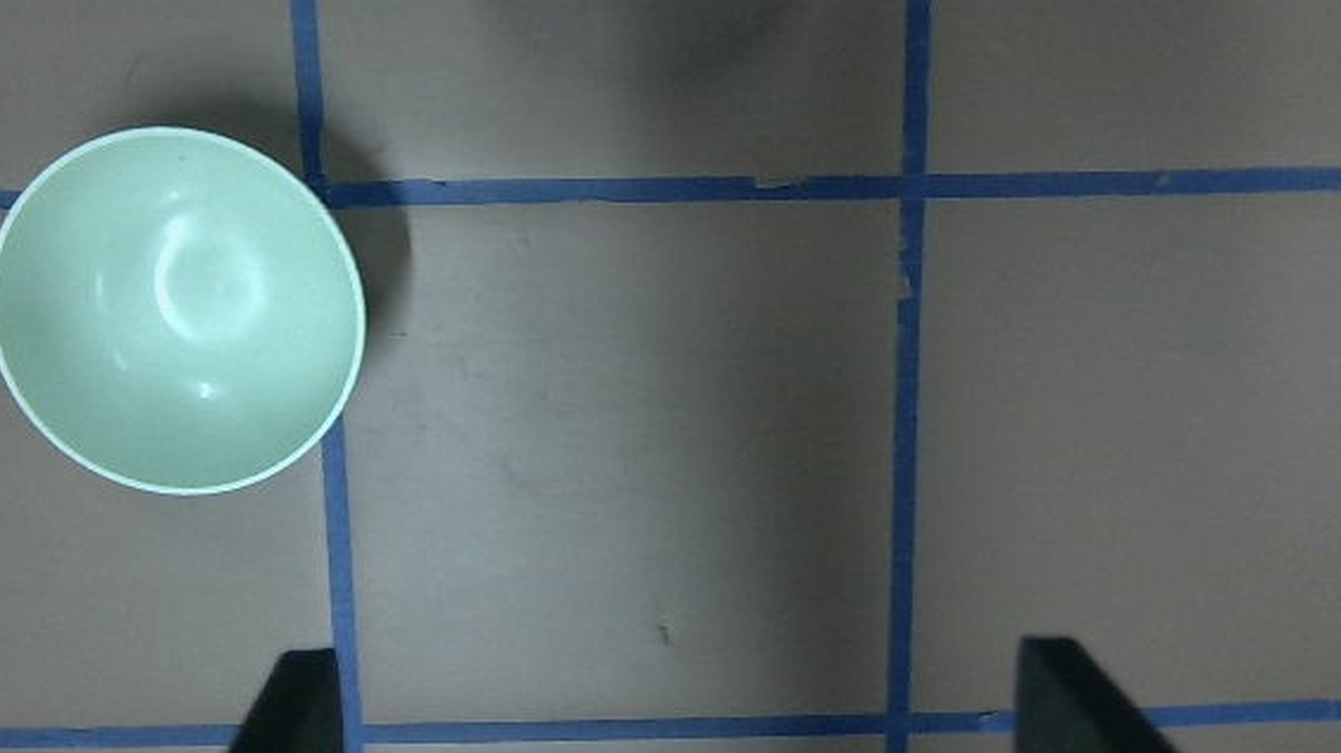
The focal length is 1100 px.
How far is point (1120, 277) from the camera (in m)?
0.457
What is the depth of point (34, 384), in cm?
41.1
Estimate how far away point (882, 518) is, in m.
0.474
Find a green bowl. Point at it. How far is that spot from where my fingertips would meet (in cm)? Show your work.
Where the fingertips would meet: at (670, 667), depth ~ 16.0 cm
Green bowl: at (179, 320), depth ~ 44.7 cm
Forward = object depth - fingertip depth = 44.7 - 16.0 = 28.7 cm
Right of the fingertips ~ -17.6 cm
Down from the fingertips ~ -3.8 cm
Total distance = sqrt(forward**2 + right**2 + down**2) = sqrt(28.7**2 + (-17.6)**2 + (-3.8)**2) = 33.9 cm
